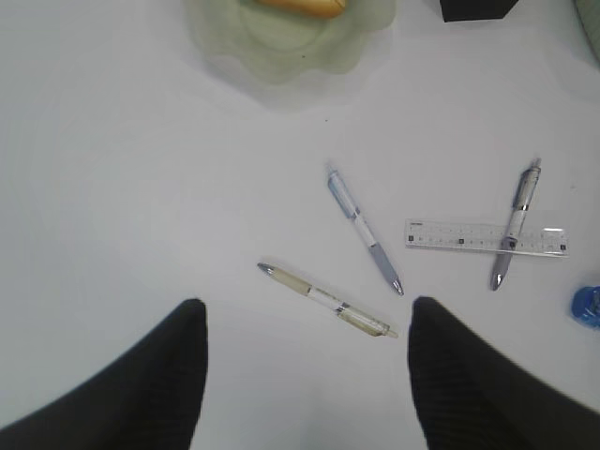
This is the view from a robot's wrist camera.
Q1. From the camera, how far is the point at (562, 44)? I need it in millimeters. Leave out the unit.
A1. 521

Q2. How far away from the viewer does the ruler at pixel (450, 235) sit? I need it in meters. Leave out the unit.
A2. 0.47

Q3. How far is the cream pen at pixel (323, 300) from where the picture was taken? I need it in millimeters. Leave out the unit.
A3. 444

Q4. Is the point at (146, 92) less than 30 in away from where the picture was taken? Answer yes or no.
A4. yes

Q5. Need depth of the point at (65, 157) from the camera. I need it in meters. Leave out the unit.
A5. 0.45

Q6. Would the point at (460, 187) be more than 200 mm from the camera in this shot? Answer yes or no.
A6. yes

